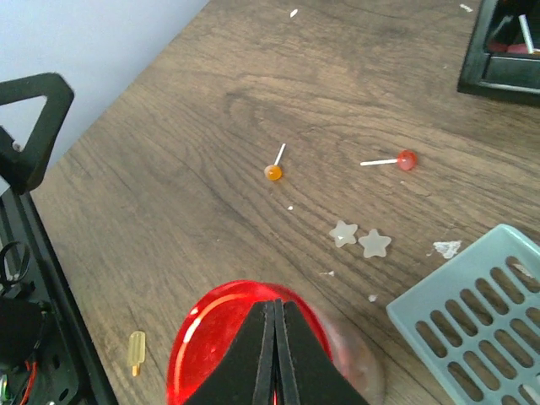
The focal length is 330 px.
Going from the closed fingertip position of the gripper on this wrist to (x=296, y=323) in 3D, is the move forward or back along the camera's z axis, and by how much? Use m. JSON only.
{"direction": "back", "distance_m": 0.018}

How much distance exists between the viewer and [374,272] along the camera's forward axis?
23.1 centimetres

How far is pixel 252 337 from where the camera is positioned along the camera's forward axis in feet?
0.233

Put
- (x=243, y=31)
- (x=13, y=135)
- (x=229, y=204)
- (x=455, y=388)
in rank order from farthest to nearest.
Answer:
(x=13, y=135)
(x=243, y=31)
(x=229, y=204)
(x=455, y=388)

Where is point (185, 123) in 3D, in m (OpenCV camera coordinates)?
(-0.103, -0.097, 0.406)

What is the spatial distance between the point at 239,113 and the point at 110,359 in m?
0.276

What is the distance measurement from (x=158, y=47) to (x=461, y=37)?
476mm

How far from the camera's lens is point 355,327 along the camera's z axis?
22.1 cm

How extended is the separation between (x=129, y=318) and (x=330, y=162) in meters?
0.234

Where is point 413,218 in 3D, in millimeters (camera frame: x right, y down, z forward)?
(104, 11, 237)

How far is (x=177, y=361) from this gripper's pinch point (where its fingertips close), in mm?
53

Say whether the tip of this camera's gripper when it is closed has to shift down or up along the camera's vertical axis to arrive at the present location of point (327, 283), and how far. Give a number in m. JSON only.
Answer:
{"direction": "down", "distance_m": 0.025}

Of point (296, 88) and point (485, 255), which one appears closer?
point (485, 255)

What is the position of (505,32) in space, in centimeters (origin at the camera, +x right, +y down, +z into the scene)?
(17.9, -12.8, 24.6)

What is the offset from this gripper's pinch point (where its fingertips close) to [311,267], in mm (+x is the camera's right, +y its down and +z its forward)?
(32, 15, 158)

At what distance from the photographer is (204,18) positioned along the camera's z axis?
509 mm

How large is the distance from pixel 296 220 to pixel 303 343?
210 millimetres

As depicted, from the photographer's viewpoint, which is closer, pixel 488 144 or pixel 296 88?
pixel 488 144

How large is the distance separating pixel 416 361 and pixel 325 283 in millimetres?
75

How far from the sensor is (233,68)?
41.4 cm

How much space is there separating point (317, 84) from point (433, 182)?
0.527ft

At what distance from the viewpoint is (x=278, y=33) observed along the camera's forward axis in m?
0.409

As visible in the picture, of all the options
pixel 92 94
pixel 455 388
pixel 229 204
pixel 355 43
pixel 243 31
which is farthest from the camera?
pixel 92 94

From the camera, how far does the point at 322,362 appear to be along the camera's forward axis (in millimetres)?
61

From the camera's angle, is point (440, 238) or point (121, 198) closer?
point (440, 238)

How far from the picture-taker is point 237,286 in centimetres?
12.8

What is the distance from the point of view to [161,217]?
1.143 feet
